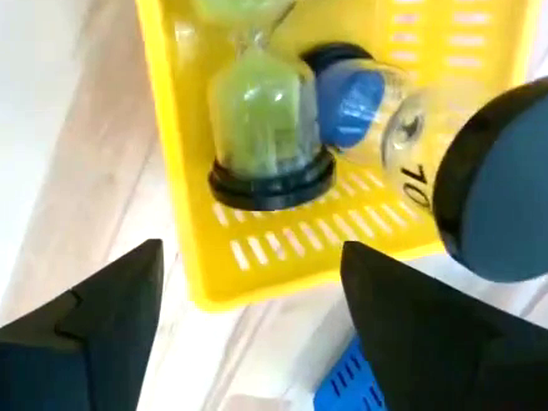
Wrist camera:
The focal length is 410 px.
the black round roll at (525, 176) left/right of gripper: right
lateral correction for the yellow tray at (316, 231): right
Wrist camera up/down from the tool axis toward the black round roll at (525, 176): up
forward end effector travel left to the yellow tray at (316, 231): 0.041 metres
